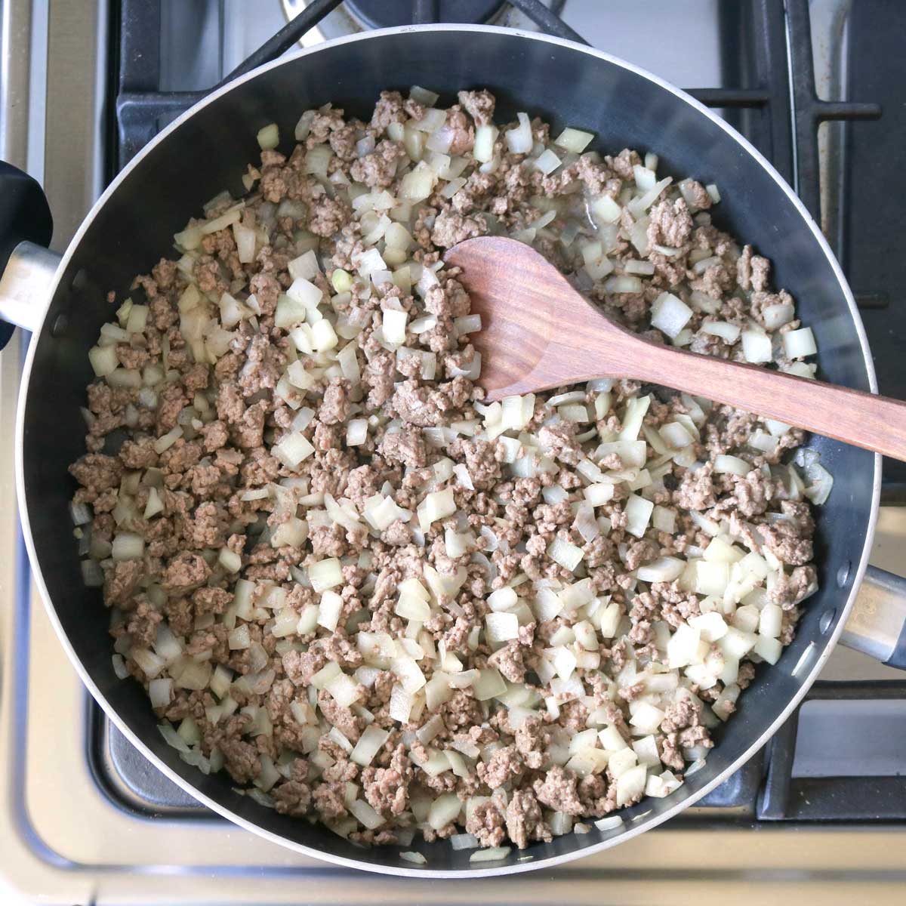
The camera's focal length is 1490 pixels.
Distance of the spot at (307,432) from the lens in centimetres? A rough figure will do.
around 58 centimeters
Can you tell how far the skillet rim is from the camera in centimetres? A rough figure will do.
around 53 centimeters
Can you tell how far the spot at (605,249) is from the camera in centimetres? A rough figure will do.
around 59 centimeters
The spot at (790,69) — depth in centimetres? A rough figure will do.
around 57 centimeters
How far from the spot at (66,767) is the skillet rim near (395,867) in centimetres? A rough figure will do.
around 14 centimeters
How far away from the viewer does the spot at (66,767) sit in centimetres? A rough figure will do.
around 58 centimeters
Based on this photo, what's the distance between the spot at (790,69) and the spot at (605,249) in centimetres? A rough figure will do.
around 10 centimeters
